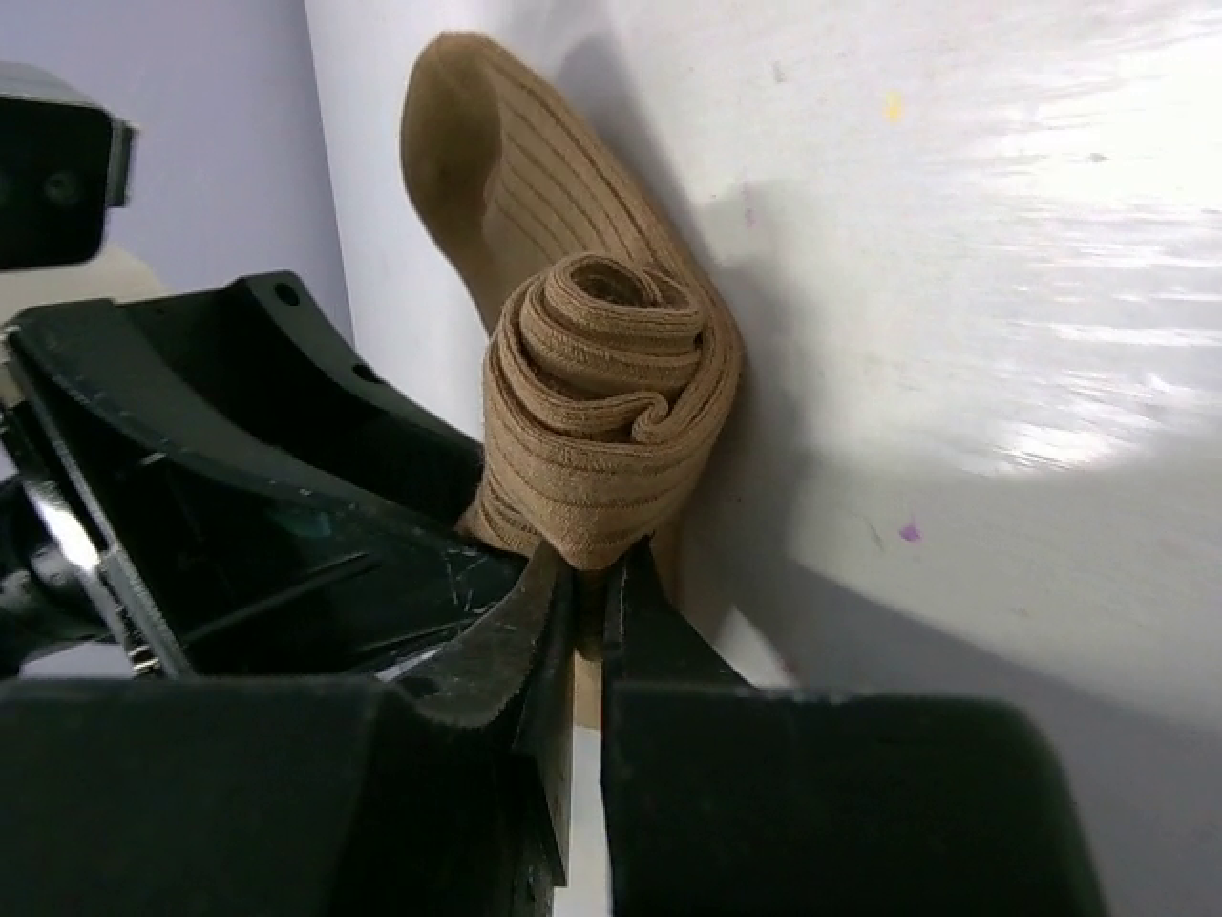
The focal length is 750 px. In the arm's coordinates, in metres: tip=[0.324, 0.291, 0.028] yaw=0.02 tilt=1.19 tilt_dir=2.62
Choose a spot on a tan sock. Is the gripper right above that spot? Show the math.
Tan sock: pixel (613, 363)
Spot straight below the gripper: (679, 530)
Offset right in the picture ~ 0.016 m (measured parallel to the ground, though from here the point appears left of the landing spot)
Offset up in the picture ~ 0.042 m
Picture right, in the arm's axes = (cos(yaw), sin(yaw)) = (cos(0.02), sin(0.02)) = (1.000, 0.020)
Picture up, in the arm's axes = (-sin(yaw), cos(yaw)) = (-0.020, 1.000)
Move = offset right * picture right + offset up * picture up = 0.016 * (1.000, 0.020) + 0.042 * (-0.020, 1.000) = (0.015, 0.042) m
New position = tip + move = (0.324, 0.291) + (0.015, 0.042) = (0.339, 0.333) m
Distance to move = sqrt(0.015**2 + 0.042**2) = 0.045 m
Lined up (within 0.02 m)? 0.045 >= 0.02, so no
